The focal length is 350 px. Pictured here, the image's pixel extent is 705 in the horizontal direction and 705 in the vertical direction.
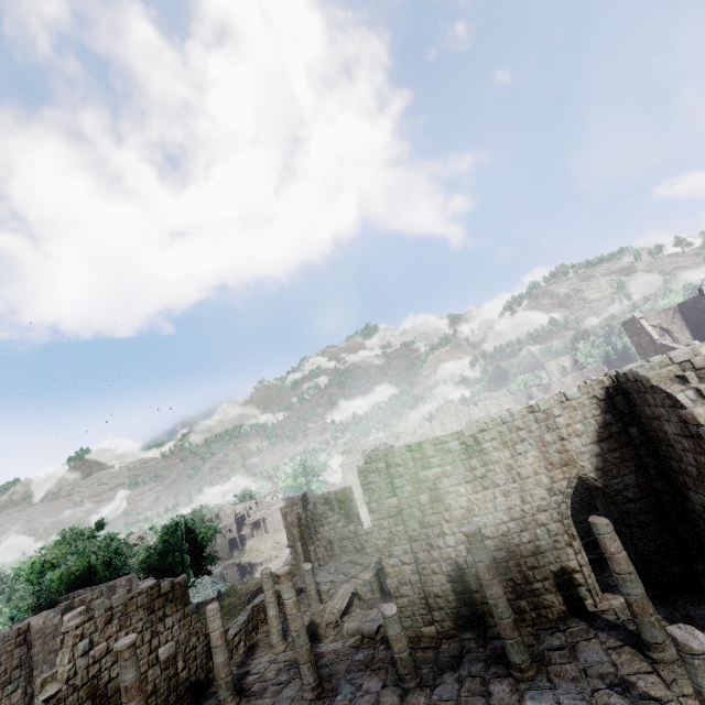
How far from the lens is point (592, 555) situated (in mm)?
14703

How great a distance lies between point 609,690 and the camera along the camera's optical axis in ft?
28.1

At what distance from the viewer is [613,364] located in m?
66.8

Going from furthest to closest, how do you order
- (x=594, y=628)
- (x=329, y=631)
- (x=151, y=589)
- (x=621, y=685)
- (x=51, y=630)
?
(x=51, y=630), (x=329, y=631), (x=151, y=589), (x=594, y=628), (x=621, y=685)

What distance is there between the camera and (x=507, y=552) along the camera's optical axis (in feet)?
42.8

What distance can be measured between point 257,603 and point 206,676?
4188 mm

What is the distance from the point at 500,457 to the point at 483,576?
447 centimetres

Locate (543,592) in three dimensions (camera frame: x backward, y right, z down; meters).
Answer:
(-12.46, 6.76, 8.47)

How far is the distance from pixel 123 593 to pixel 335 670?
840 cm

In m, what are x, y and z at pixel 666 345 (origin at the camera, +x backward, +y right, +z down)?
(-28.53, 25.46, -0.58)

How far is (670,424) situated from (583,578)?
6255mm

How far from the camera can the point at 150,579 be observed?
48.4ft

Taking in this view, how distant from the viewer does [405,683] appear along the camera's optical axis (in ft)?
35.6

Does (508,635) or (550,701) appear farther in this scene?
(508,635)

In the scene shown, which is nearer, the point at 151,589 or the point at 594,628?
the point at 594,628

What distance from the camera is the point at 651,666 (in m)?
8.83

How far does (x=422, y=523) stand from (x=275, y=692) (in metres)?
7.93

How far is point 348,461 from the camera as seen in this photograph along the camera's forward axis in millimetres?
74750

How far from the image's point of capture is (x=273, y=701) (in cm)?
1231

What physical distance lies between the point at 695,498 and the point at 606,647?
491cm

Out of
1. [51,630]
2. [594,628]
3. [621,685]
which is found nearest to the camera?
[621,685]

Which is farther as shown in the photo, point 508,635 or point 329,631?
point 329,631

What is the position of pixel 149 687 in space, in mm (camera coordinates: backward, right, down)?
(-12891, -7432, 12266)
